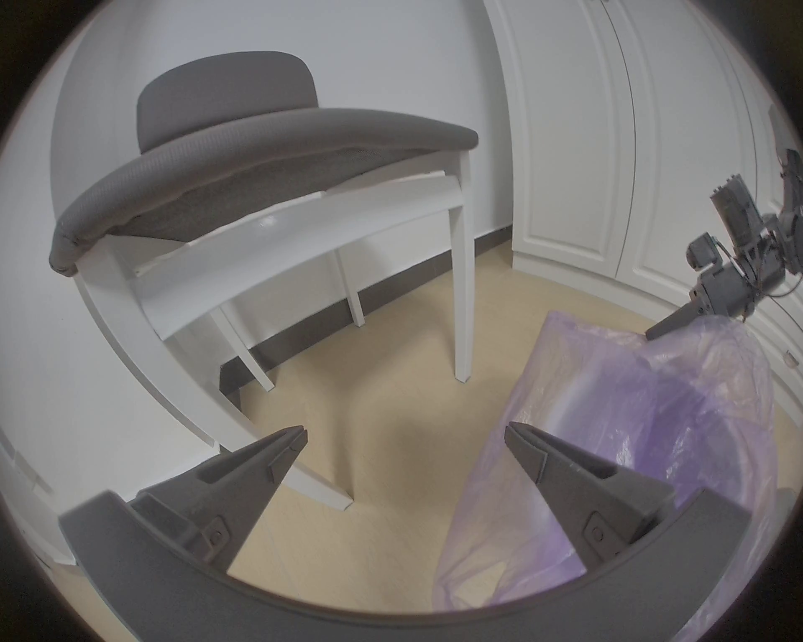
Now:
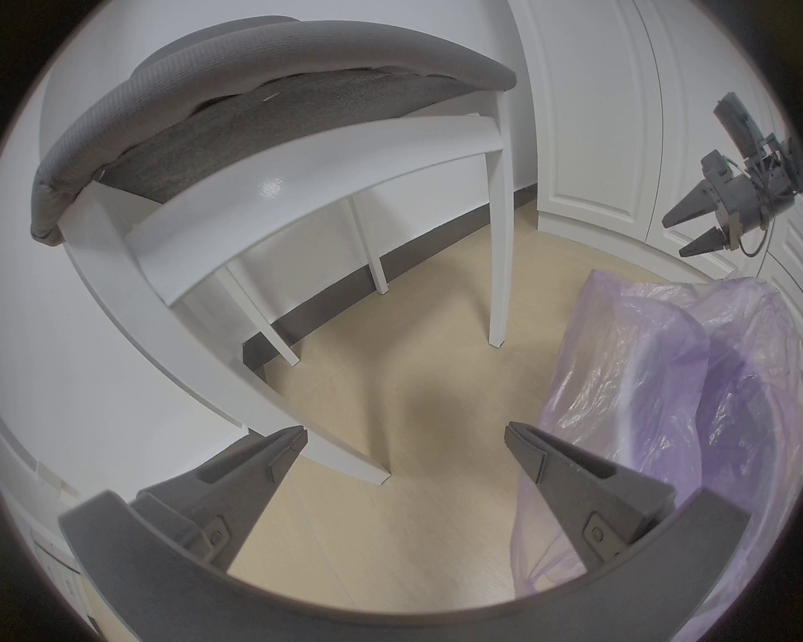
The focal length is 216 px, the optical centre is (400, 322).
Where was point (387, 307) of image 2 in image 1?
[363, 340]
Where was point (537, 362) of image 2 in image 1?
[501, 397]
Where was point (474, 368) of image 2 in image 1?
[439, 402]
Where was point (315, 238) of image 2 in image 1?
[298, 270]
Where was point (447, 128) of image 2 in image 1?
[405, 192]
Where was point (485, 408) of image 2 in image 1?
[448, 441]
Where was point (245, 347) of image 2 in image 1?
[222, 369]
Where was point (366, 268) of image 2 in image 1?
[345, 302]
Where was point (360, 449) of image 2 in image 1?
[325, 475]
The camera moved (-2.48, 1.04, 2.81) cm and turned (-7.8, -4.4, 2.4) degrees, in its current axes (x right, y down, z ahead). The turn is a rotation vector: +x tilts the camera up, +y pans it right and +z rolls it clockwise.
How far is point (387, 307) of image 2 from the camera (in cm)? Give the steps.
Match in image 1: (363, 340)
Lens distortion: small
Without the rotation = (363, 340) rotated by (7.8, 4.4, -2.4) degrees = (380, 312)
Shift in x = 380 - 387 = -7 px, too small to triangulate
Estimated depth ≈ 60.0 cm
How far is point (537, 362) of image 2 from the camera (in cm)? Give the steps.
Match in image 1: (501, 397)
Lens distortion: too large to triangulate
Estimated depth ≈ 37.1 cm
